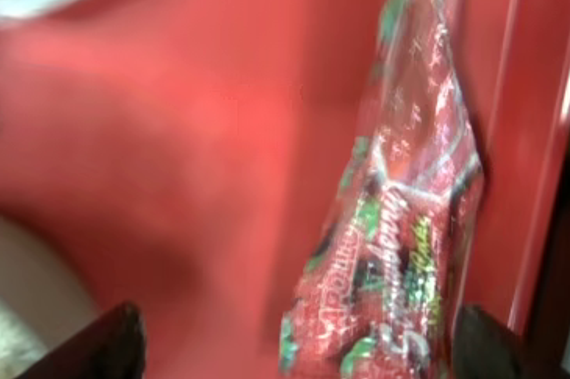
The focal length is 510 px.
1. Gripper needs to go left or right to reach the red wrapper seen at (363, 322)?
right
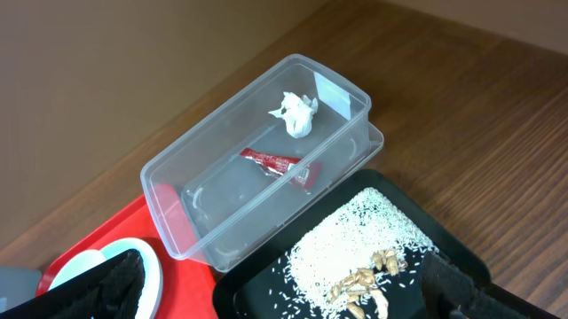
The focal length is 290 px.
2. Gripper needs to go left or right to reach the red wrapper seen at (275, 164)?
left
